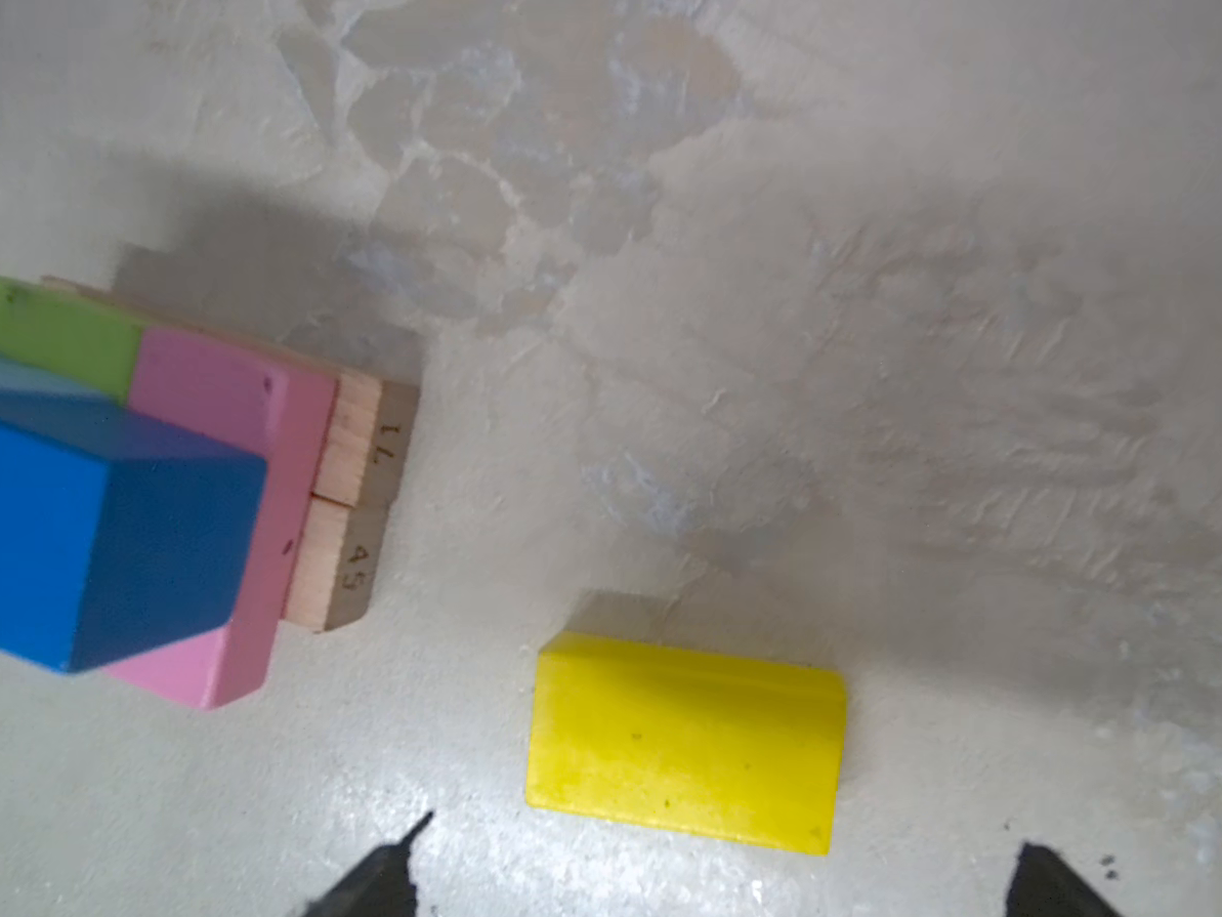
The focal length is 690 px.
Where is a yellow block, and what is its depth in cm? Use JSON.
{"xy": [678, 740], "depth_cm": 13.2}
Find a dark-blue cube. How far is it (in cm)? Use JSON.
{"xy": [71, 523], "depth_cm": 9.1}
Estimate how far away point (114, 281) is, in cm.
15.3
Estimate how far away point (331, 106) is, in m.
0.147
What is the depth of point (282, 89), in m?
0.147
